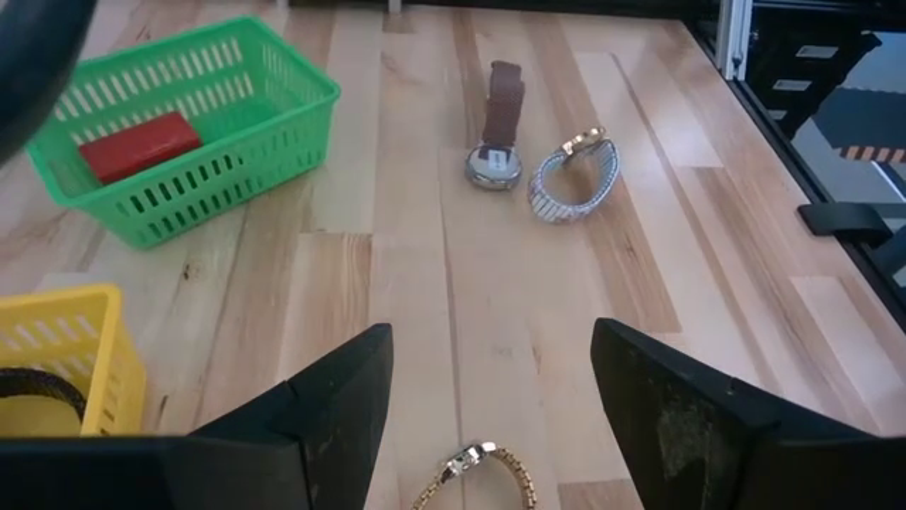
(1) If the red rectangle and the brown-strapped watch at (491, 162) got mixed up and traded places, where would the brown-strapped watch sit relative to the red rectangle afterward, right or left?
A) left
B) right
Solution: A) left
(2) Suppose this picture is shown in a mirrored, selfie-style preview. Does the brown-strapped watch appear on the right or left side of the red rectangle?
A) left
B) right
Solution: A) left
